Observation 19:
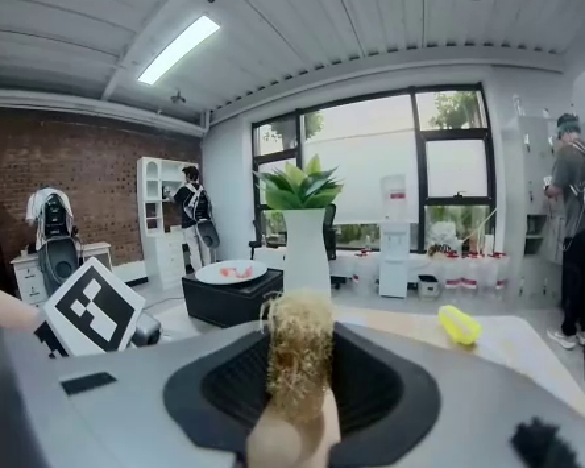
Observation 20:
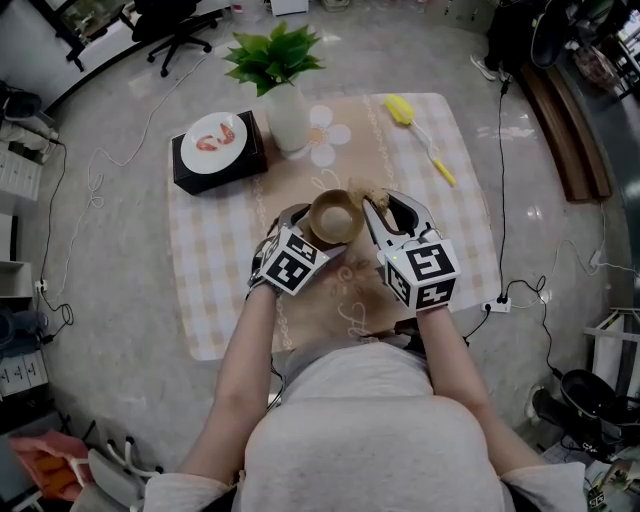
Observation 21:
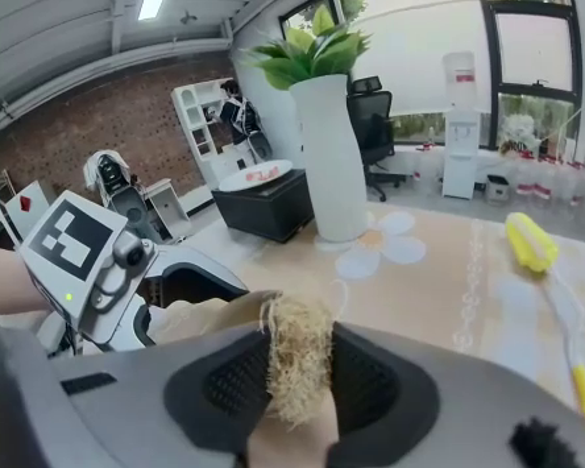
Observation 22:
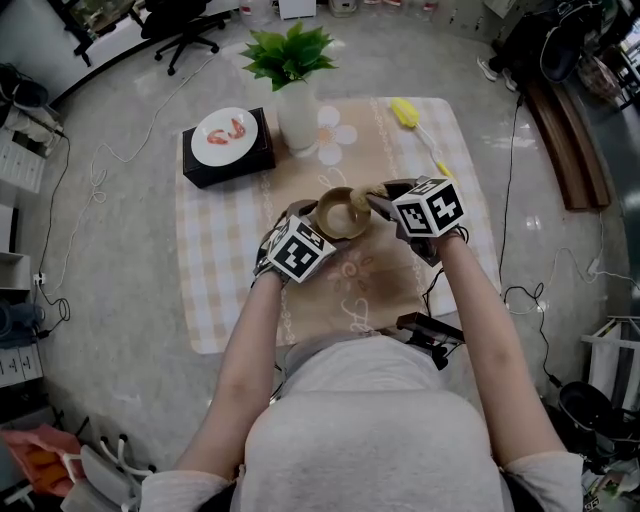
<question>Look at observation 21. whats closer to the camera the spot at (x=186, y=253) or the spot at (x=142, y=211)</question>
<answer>spot at (x=186, y=253)</answer>
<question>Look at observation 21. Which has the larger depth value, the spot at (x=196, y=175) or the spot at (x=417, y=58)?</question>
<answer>spot at (x=196, y=175)</answer>
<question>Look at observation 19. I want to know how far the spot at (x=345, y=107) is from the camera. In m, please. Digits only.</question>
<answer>2.6</answer>
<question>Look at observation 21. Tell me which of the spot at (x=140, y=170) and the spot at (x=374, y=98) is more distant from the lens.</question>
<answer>spot at (x=140, y=170)</answer>
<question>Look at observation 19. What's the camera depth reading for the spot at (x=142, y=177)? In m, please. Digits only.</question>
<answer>2.6</answer>
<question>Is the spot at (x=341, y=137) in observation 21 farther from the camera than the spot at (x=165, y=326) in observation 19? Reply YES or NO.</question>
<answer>NO</answer>
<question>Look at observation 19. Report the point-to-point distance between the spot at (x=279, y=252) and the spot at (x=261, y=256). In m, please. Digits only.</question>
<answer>0.4</answer>
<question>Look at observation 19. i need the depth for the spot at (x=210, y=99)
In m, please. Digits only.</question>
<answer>3.0</answer>
